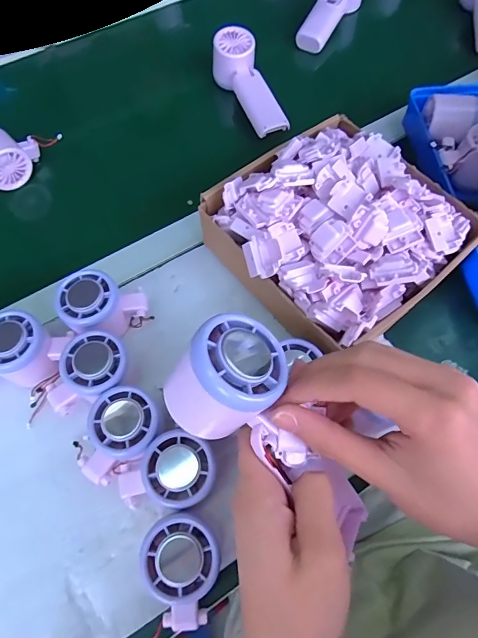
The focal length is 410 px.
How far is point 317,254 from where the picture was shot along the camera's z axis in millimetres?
367

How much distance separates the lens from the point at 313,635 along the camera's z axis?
0.20m

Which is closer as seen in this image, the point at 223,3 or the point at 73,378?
the point at 73,378

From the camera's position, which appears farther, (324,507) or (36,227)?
(36,227)

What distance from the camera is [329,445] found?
0.21 meters

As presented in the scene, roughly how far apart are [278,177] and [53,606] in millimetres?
392

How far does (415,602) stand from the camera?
352 mm

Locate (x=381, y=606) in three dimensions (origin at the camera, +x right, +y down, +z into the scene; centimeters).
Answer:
(12.9, 26.0, 37.3)

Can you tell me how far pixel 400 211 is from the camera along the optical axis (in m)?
0.37

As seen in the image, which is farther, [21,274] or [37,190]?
[21,274]

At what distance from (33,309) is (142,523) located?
22.9 cm

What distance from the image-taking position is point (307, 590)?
0.20 m

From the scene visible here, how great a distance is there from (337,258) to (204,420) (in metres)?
0.20

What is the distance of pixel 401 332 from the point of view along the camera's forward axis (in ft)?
1.36

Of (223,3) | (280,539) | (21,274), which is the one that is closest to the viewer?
(280,539)

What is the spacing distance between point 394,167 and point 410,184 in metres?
0.04

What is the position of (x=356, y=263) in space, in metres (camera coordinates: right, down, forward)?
(0.104, -0.049, 0.363)

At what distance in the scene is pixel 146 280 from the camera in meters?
0.43

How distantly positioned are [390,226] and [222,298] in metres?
0.18

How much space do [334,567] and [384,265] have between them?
23.9 cm

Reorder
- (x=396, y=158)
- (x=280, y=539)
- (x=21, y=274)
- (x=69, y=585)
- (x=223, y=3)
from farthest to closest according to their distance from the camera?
(x=21, y=274) → (x=223, y=3) → (x=396, y=158) → (x=69, y=585) → (x=280, y=539)

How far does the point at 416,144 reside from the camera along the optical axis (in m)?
0.51

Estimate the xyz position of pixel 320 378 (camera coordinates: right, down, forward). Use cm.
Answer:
(4.2, 3.1, 21.5)
